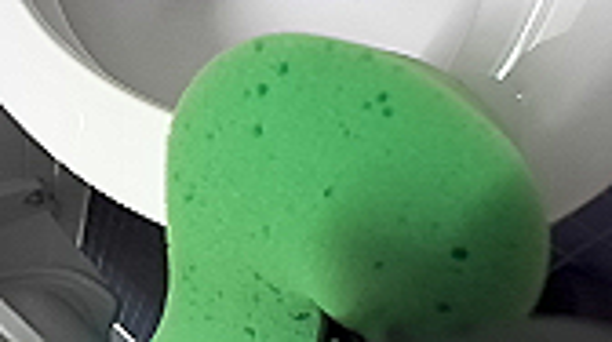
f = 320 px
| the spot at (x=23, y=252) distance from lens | 76.6 centimetres. |
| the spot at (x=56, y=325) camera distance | 62.9 centimetres. |
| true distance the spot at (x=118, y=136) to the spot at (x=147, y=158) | 2.8 centimetres. |
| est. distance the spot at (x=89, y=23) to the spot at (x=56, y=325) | 63.1 centimetres. |
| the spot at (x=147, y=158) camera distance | 20.7 centimetres. |
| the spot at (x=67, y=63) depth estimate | 21.6 centimetres. |
